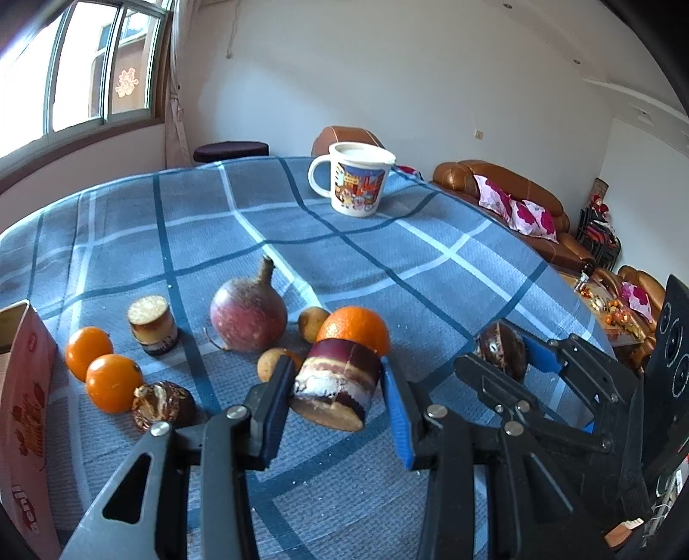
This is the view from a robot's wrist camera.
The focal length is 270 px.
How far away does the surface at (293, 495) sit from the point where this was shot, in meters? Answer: 0.103 meters
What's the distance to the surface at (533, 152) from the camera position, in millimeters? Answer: 2152 millimeters
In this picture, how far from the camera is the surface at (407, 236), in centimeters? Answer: 34.5 centimeters
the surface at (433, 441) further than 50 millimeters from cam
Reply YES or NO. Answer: YES
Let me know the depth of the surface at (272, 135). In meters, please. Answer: 1.979 meters
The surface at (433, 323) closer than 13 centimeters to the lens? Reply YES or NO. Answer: NO
